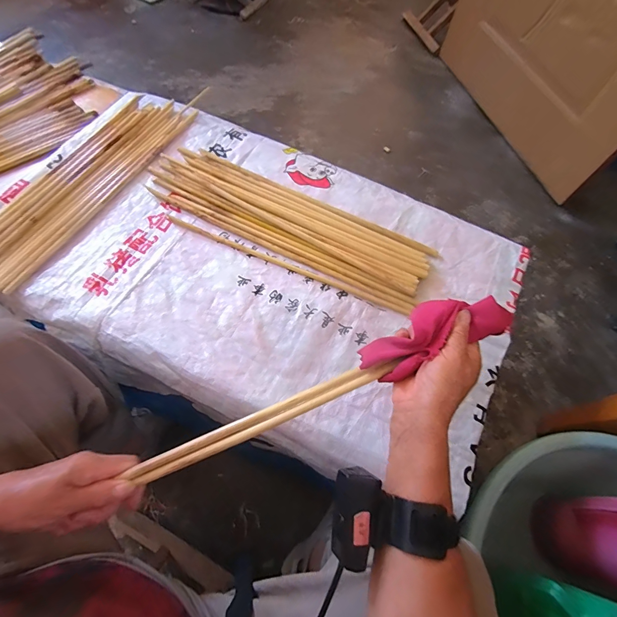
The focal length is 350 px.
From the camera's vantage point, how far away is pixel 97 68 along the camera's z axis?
1.142 metres

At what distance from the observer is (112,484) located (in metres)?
0.311

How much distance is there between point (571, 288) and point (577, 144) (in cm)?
36.9

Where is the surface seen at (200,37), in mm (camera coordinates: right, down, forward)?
(-381, -956, 1233)

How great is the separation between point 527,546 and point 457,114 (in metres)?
1.209

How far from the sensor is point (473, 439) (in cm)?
45.8

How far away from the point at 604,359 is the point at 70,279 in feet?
3.670

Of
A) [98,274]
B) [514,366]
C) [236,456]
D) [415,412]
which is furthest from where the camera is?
[514,366]

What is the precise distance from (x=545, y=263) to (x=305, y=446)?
0.843m

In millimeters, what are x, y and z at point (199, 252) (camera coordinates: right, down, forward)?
(-174, -89, 562)

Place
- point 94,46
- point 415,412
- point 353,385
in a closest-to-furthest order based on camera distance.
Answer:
point 415,412, point 353,385, point 94,46

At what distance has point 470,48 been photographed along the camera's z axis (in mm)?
1123

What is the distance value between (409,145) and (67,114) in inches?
35.16

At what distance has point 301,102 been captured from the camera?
116.7 centimetres

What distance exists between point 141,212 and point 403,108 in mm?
942

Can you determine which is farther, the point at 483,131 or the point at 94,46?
the point at 94,46

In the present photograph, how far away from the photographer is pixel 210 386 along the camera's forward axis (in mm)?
467

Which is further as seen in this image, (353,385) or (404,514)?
(353,385)

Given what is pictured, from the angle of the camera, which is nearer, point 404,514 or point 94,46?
point 404,514

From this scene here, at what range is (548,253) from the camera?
0.934m

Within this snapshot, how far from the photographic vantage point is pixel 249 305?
526 mm

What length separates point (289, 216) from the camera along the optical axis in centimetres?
58.2

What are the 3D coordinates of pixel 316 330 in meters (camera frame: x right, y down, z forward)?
(0.012, 0.032, 0.512)
